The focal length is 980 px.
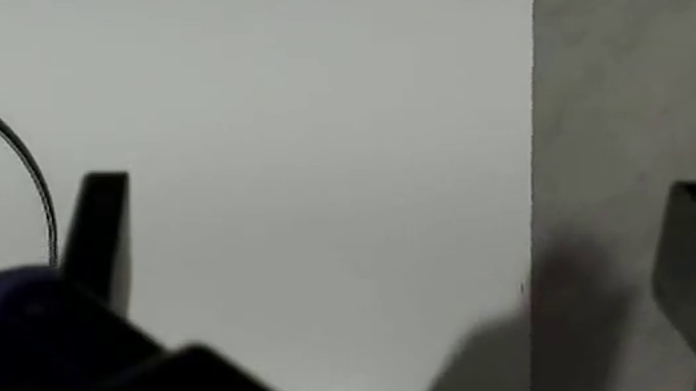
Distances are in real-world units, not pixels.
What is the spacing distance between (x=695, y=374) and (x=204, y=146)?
1.476 feet

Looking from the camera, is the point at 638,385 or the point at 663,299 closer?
the point at 663,299

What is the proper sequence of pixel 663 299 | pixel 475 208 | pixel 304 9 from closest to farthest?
pixel 663 299 → pixel 304 9 → pixel 475 208

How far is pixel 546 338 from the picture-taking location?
0.668m

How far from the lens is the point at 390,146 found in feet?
1.750

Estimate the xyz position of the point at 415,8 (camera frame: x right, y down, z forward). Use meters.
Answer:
(0.034, -0.095, 0.494)

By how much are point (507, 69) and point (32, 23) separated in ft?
0.843

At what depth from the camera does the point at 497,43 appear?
0.527m

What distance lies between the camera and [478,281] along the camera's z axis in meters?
0.614

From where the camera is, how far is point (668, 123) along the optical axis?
0.617 meters

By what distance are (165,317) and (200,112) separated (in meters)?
0.123

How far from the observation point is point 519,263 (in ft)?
2.038

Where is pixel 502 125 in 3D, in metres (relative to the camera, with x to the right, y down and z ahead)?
(0.085, -0.040, 0.558)

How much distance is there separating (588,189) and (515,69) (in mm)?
113

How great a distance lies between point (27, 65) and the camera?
0.422 metres

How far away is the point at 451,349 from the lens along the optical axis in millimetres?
634

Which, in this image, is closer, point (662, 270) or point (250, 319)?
point (662, 270)

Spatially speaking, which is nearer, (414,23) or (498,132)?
(414,23)

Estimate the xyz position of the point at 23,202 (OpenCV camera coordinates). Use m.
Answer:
(-0.156, 0.004, 0.457)

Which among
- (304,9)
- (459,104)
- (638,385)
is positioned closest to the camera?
(304,9)

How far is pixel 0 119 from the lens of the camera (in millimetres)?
429

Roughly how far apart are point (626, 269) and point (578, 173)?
98 millimetres

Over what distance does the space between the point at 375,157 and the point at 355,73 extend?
54mm
